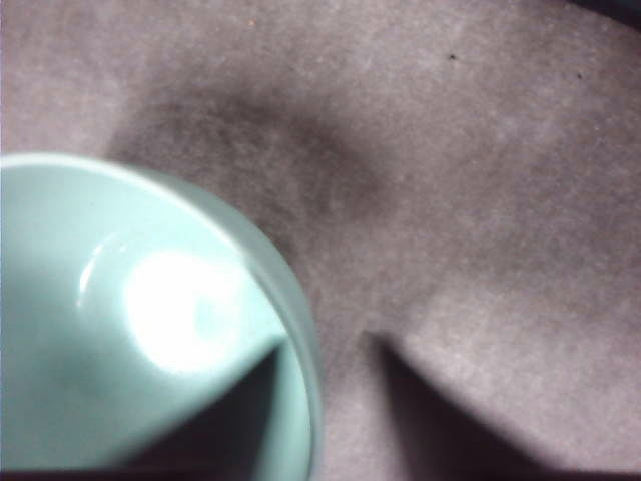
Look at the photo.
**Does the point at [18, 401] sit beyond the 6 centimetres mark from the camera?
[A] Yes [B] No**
[A]

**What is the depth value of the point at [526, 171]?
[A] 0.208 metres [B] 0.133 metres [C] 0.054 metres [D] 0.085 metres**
[B]

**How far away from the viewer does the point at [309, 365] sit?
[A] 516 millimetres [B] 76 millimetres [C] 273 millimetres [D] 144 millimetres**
[D]

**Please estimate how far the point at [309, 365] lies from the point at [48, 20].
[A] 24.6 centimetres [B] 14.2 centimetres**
[B]

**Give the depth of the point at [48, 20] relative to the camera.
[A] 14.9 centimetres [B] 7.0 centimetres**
[A]

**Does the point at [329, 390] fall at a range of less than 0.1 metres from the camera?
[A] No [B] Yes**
[A]

